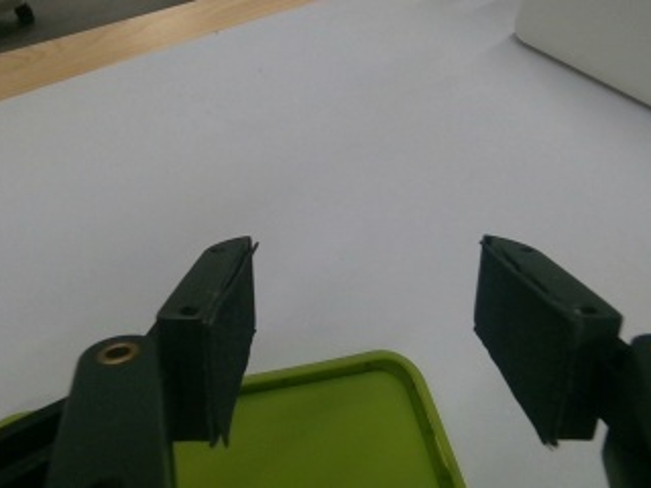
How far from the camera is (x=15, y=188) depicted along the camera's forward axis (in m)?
0.223

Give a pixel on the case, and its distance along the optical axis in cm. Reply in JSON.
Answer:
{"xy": [338, 428], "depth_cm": 15.9}

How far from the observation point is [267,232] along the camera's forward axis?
21.6 centimetres

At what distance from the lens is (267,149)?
25.3 centimetres

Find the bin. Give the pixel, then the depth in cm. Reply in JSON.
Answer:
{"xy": [643, 62], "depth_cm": 28.7}

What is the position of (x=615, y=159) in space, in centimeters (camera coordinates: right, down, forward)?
(17.5, -5.1, 26.7)

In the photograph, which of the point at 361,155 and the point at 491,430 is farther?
the point at 361,155

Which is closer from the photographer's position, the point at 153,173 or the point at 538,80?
the point at 153,173

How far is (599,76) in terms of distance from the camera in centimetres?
31.3

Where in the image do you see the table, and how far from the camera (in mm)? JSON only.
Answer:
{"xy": [298, 153], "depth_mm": 253}

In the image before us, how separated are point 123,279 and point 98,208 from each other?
0.048 meters

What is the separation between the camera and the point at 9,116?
0.257 metres

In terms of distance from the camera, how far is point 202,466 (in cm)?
14.9

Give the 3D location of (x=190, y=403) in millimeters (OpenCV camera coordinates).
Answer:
(-23, 27, 74)

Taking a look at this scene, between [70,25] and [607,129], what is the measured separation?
1722mm

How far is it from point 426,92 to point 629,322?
18.5 centimetres

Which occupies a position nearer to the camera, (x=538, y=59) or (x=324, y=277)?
(x=324, y=277)

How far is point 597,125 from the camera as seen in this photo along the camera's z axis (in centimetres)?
28.8

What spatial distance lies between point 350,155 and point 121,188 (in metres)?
0.126

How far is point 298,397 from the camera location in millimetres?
164
